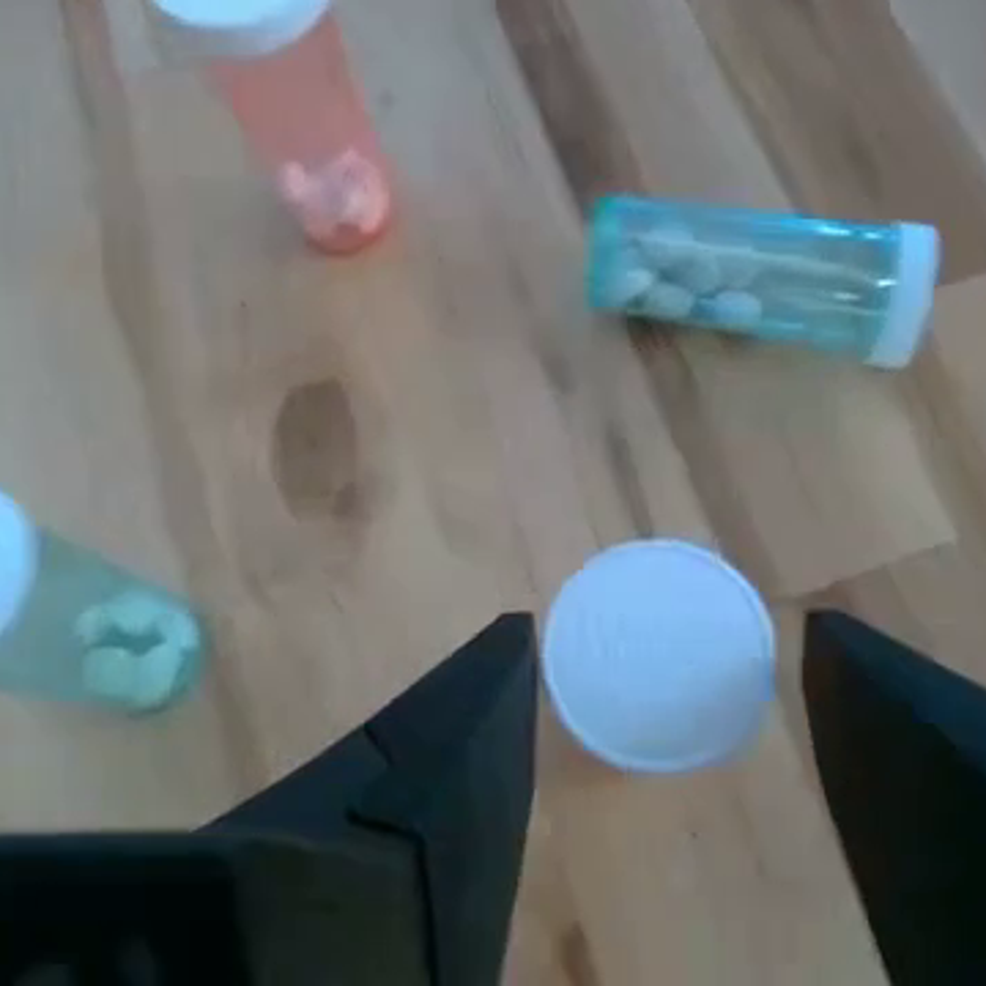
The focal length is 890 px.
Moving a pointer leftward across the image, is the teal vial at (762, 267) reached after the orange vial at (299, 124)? no
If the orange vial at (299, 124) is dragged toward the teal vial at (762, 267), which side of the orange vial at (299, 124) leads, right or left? right
